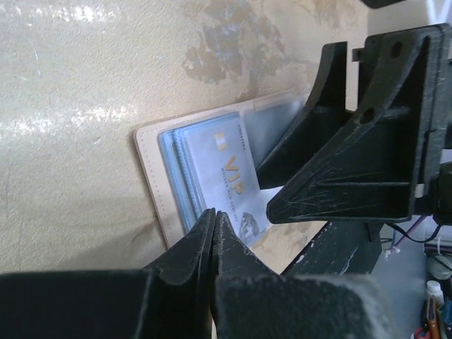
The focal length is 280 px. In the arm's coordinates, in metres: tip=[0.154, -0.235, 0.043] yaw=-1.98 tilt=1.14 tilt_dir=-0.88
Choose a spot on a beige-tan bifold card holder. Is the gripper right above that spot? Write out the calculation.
Beige-tan bifold card holder: pixel (201, 158)
Going straight down, the gripper lands at: (190, 215)
Error right in the picture: about 0.003 m
Error up in the picture: about 0.034 m
Picture right, in the arm's axes = (cos(yaw), sin(yaw)) = (cos(-1.98), sin(-1.98)) = (-0.398, -0.917)
Picture up, in the arm's axes = (-sin(yaw), cos(yaw)) = (0.917, -0.398)
Move = error right * picture right + error up * picture up = 0.003 * (-0.398, -0.917) + 0.034 * (0.917, -0.398) = (0.030, -0.016) m
New position = tip + move = (0.154, -0.235) + (0.030, -0.016) = (0.184, -0.251) m
Distance to move = sqrt(0.030^2 + (-0.016)^2) = 0.034 m
Lined up (within 0.02 m)? 0.034 >= 0.02, so no
